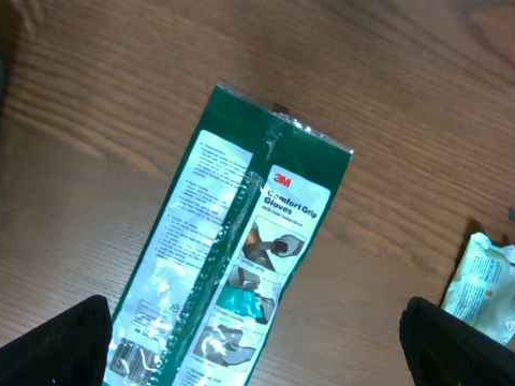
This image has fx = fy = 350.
Which side of the pale packet near 493,284 is the inner side, facing the package, in the image, left or right? left
Which side of the package, left or right, should a spoon go if it must sit between the package and the pale packet near 493,284 in the picture? right
